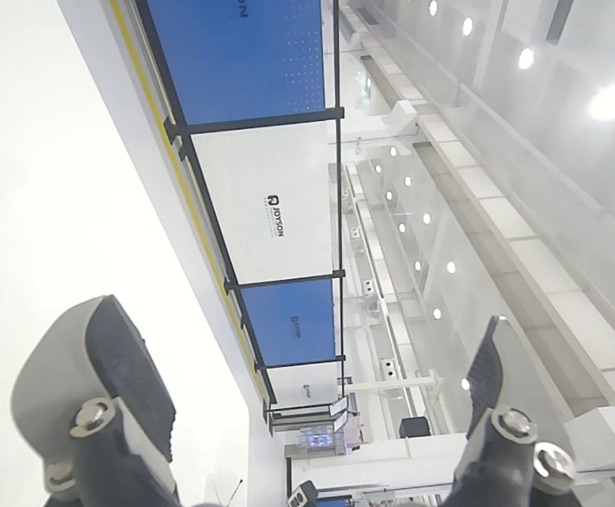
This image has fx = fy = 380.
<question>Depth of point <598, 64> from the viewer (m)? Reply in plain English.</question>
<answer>The depth is 2.79 m.</answer>
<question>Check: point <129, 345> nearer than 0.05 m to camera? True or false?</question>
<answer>false</answer>
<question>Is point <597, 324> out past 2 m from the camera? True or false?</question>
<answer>true</answer>
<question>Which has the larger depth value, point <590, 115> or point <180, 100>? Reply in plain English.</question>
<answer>Point <590, 115> is the more distant one.</answer>
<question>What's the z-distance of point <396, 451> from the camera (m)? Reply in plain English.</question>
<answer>The camera is 3.60 m from point <396, 451>.</answer>
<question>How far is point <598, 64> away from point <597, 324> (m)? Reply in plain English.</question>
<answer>They're about 2.00 m apart.</answer>
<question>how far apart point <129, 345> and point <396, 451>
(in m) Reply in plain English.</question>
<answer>They're about 4.18 m apart.</answer>
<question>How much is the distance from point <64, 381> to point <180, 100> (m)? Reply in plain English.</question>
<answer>About 2.42 m apart.</answer>
